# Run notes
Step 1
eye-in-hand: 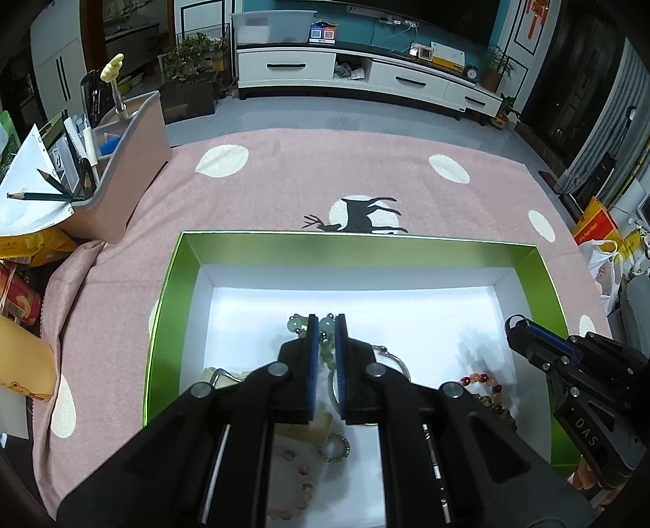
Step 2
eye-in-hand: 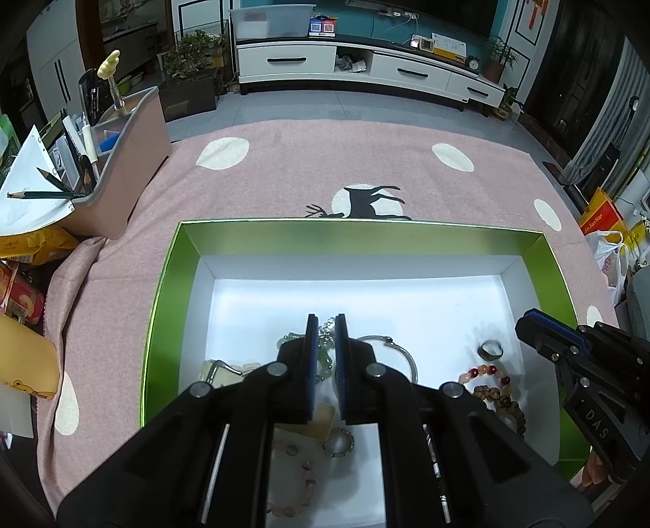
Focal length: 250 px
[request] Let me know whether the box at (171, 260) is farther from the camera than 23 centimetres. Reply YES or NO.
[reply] NO
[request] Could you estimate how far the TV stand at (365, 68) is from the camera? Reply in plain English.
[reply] Measured from the camera, the TV stand at (365, 68) is 129.6 centimetres away.
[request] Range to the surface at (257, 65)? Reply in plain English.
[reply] The camera depth at the surface at (257, 65) is 114.8 centimetres.
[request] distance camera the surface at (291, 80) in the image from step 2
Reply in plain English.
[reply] The distance from the camera to the surface at (291, 80) in the image from step 2 is 130.9 centimetres.
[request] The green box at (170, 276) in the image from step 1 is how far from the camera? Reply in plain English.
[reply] Along the camera's viewing axis, the green box at (170, 276) in the image from step 1 is 11.7 centimetres out.
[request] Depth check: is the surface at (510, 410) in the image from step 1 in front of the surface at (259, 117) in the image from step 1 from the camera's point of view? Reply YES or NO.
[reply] YES
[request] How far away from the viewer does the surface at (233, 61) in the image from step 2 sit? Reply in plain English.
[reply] The surface at (233, 61) in the image from step 2 is at a depth of 118.2 centimetres.
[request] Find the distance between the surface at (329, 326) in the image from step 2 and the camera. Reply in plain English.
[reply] The surface at (329, 326) in the image from step 2 has a depth from the camera of 17.4 centimetres.
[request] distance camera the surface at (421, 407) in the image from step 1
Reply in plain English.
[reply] In camera coordinates, the surface at (421, 407) in the image from step 1 has a depth of 6.6 centimetres.
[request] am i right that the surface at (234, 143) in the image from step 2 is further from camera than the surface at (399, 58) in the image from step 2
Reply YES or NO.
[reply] NO
